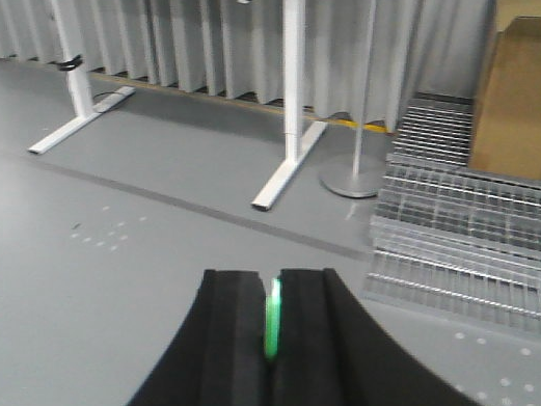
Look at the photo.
Check the photo: how much farther is point 142,193 than the green spoon at 272,325?

1.80 m

Check the photo: how much farther is point 363,141 than point 17,268?

0.54 m

Check the photo: how much farther is point 396,189 than point 519,23?

0.38 m

Quick one: depth of point 310,204?

1.83 m

